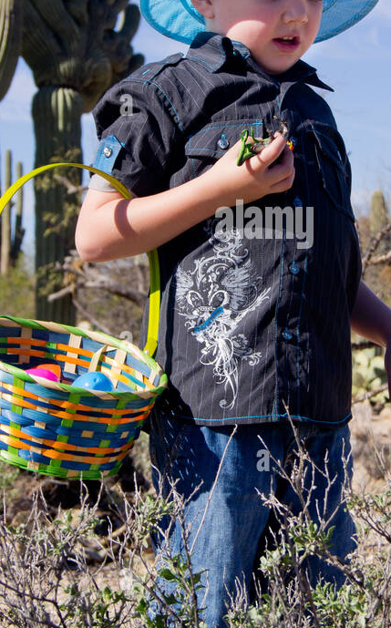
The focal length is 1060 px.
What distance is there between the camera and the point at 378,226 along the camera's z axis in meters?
11.6

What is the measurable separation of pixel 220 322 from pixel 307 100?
1.79 feet

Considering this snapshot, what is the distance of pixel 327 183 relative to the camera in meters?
2.06

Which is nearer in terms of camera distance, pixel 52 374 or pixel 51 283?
pixel 52 374

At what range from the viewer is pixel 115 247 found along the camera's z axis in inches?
74.9

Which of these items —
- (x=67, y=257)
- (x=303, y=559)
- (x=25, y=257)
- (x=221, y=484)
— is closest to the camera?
(x=303, y=559)

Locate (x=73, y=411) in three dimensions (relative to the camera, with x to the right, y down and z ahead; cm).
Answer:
(-20, 16, 179)

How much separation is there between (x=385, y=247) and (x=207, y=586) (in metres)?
10.7

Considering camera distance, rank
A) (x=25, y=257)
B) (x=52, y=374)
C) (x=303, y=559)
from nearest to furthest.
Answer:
(x=303, y=559) → (x=52, y=374) → (x=25, y=257)

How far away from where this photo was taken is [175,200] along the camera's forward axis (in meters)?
1.82

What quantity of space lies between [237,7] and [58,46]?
978 cm

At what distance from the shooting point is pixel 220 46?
1975 mm

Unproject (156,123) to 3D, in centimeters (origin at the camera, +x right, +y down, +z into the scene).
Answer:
(-7, -35, 194)

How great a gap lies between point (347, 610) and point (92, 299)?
11.1m

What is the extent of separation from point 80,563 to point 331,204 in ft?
2.70

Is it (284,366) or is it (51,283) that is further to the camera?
(51,283)

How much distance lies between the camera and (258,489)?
1.73 metres

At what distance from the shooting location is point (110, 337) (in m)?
2.35

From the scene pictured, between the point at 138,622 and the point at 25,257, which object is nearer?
the point at 138,622

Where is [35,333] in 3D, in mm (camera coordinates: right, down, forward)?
(-359, 42, 2408)

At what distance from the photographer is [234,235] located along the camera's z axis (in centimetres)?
191

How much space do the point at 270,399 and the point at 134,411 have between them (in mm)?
234

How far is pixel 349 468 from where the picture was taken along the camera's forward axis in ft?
6.72
